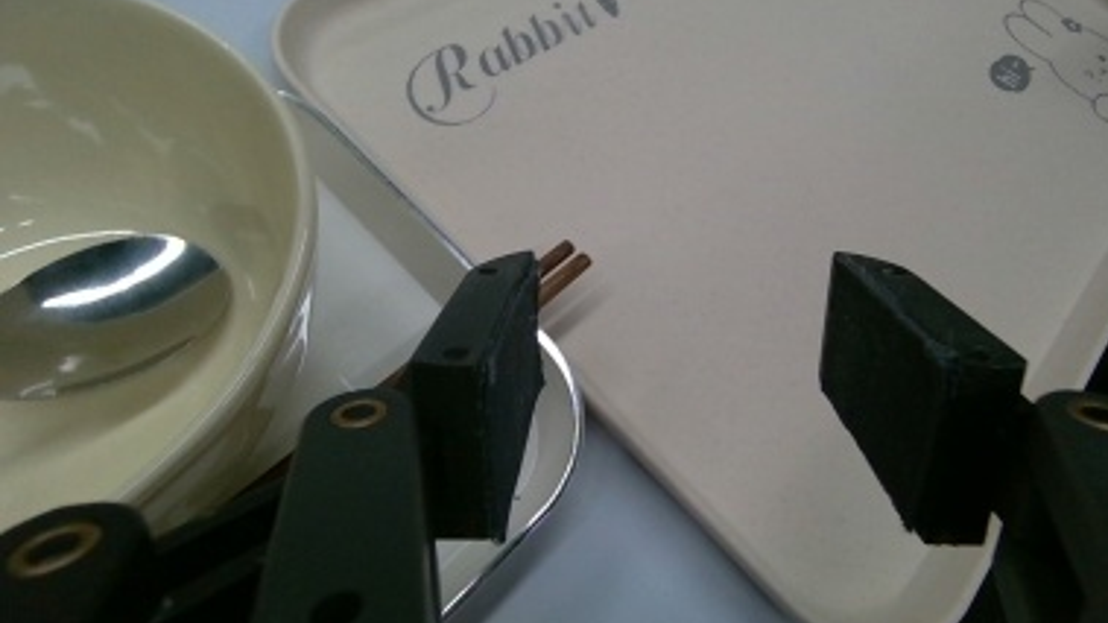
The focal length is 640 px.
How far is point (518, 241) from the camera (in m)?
0.191
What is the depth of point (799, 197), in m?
0.226
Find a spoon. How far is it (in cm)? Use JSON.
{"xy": [118, 302], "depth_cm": 13.0}
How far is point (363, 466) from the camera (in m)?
0.063
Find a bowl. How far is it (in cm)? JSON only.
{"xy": [153, 147], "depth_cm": 14.2}
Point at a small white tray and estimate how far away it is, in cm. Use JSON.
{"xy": [729, 109], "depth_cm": 24.0}
